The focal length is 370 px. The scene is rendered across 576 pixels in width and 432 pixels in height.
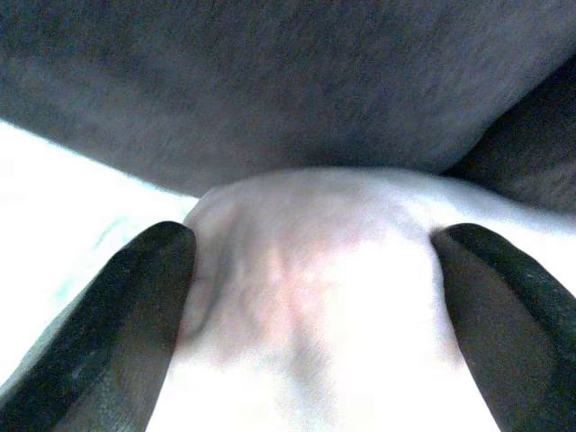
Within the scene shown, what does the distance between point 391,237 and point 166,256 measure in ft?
0.173

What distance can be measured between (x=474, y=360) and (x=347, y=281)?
0.032m

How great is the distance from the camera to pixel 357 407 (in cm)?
7.6

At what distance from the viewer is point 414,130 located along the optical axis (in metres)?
0.124

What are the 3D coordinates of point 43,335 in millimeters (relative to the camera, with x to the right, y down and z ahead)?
(-43, 21, 62)

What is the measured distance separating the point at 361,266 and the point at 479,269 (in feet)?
0.082

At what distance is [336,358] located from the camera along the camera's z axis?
0.256 ft

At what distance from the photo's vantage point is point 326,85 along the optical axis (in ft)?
0.331

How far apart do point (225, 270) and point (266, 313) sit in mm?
17

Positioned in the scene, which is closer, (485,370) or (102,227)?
(485,370)

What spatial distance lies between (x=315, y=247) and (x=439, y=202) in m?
0.047

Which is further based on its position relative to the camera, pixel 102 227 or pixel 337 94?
pixel 102 227

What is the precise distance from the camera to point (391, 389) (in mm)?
80

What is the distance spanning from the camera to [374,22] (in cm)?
8.5

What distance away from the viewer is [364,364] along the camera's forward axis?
0.261 feet

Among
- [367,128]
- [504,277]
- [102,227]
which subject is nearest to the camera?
[504,277]

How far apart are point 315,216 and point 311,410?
4.3 centimetres

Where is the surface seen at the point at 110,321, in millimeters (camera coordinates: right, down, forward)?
(-30, 17, 59)

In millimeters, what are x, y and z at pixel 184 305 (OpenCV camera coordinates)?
(-26, 22, 89)

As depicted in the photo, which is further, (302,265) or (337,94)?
(337,94)

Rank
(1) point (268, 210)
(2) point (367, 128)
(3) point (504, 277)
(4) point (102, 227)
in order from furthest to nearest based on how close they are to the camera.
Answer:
(4) point (102, 227)
(2) point (367, 128)
(1) point (268, 210)
(3) point (504, 277)

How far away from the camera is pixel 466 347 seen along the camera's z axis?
80 millimetres

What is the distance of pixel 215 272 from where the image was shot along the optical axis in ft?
0.301
